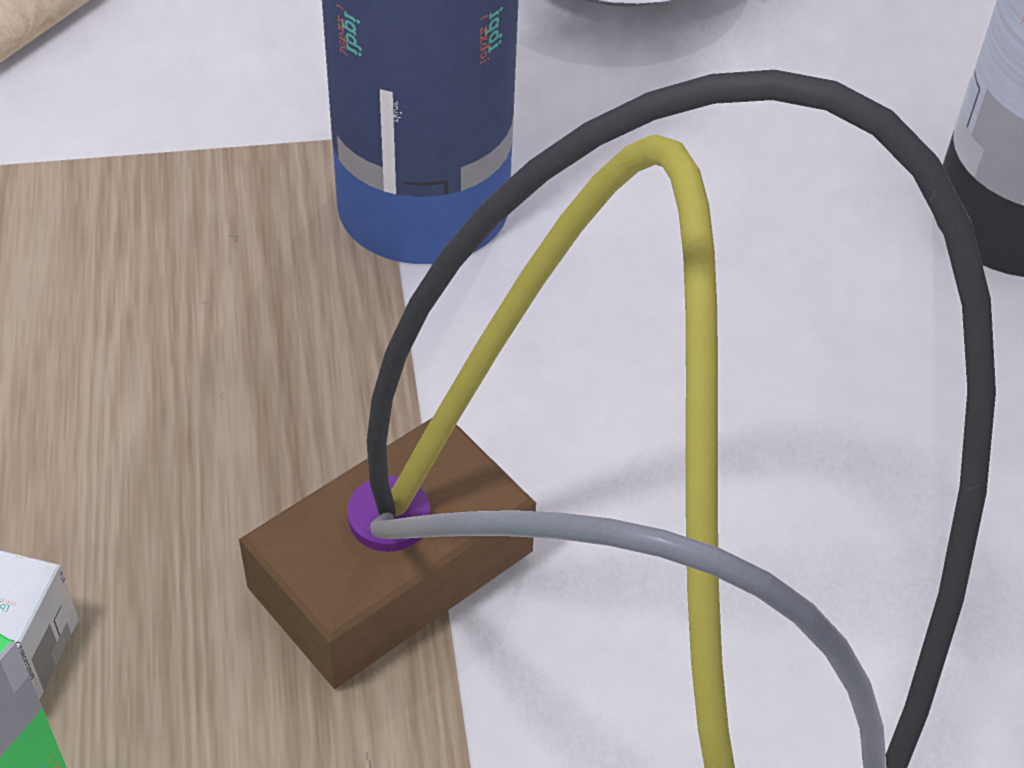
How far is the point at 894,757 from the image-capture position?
0.418 metres

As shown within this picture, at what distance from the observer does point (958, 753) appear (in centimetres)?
55.7

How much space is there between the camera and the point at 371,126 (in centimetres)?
63.7

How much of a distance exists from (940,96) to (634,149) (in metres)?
0.380

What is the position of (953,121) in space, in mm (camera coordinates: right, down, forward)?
(207, -123, 761)

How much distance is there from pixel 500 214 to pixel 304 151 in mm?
366

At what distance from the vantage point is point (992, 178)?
0.671 metres

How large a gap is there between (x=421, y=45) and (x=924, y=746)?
0.308m

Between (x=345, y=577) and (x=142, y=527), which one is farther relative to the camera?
(x=142, y=527)

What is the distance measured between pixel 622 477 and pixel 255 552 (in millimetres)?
149

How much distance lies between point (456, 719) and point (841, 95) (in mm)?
300

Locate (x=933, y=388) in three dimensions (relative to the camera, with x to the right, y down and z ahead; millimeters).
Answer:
(171, 2, 659)

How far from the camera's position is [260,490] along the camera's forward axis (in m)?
0.616

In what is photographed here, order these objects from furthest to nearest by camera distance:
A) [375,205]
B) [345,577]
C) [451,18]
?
[375,205], [451,18], [345,577]

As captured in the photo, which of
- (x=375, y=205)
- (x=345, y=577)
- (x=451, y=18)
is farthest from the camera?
(x=375, y=205)

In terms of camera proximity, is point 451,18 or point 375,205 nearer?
point 451,18

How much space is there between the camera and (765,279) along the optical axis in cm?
69.4

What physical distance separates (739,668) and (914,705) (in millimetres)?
170

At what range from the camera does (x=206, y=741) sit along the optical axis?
55.0cm

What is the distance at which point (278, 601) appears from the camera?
0.561 metres

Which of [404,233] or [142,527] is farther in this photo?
[404,233]

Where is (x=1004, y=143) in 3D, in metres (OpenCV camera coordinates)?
(0.199, -0.097, 0.656)

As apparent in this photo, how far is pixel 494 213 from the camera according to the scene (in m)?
0.386
